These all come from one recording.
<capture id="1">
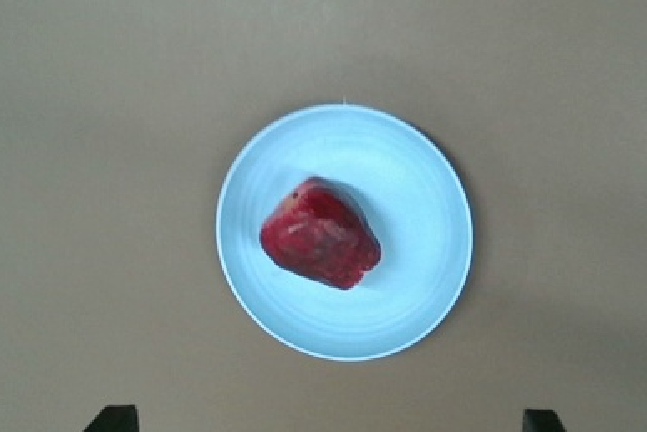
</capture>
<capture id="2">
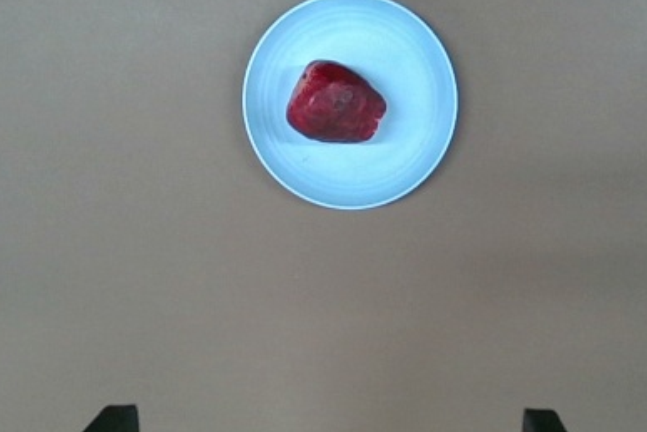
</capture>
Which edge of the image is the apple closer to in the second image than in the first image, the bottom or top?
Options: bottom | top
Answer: top
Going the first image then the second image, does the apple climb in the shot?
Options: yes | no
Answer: yes
